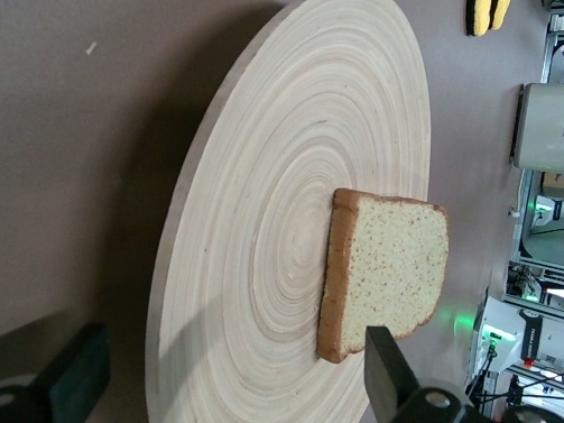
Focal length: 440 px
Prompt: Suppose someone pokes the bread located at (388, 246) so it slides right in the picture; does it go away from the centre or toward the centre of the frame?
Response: away from the centre

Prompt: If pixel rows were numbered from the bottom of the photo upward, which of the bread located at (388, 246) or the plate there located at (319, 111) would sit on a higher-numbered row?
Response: the plate there

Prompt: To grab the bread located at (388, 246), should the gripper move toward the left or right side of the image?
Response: right

